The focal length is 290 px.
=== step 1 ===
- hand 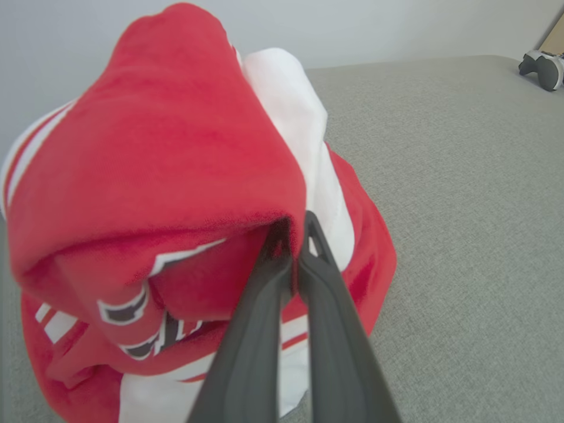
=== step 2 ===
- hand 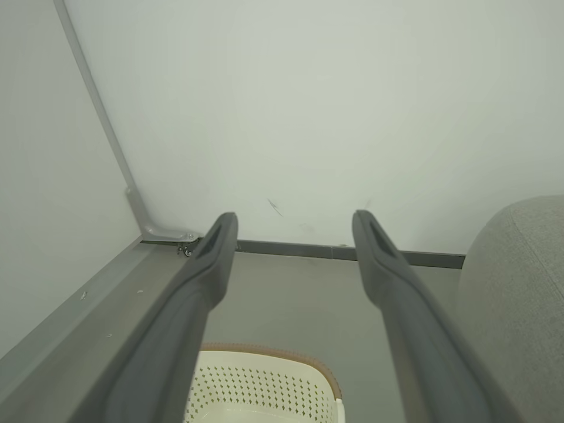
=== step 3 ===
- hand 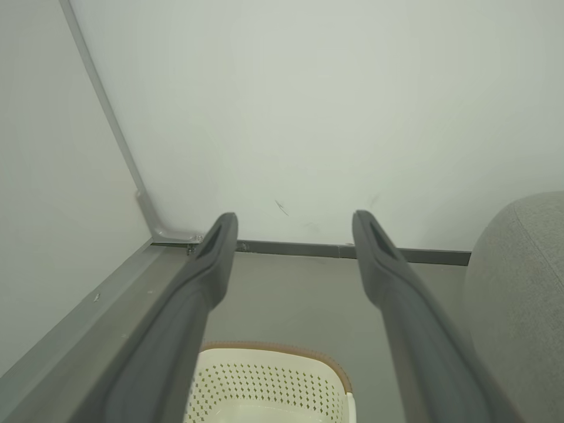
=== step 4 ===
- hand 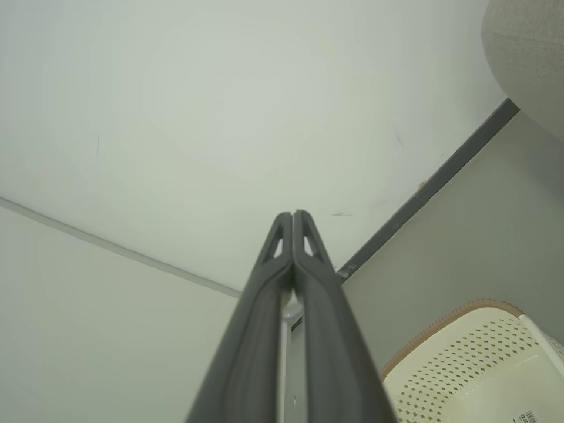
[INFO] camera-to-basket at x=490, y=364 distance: 0.481 metres
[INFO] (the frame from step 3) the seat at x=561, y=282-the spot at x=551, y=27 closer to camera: The seat at x=561, y=282
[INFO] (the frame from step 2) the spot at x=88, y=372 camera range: 0.665 metres
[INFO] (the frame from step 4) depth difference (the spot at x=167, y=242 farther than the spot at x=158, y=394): 0.228 metres
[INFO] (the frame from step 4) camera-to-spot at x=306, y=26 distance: 0.594 metres
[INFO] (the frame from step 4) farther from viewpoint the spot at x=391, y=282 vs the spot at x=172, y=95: The spot at x=391, y=282
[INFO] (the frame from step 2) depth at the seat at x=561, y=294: 0.296 metres
